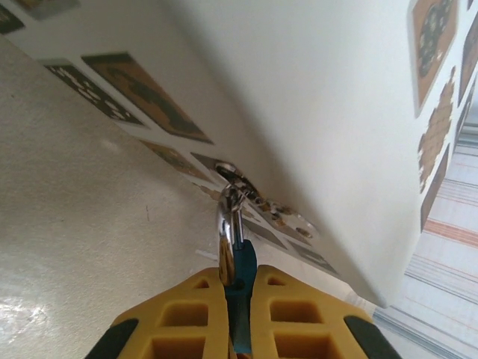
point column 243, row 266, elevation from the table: 6.1 cm
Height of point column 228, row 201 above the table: 5.2 cm
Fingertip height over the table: 5.5 cm
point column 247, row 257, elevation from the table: 6.0 cm
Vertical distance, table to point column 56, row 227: 0.0 cm
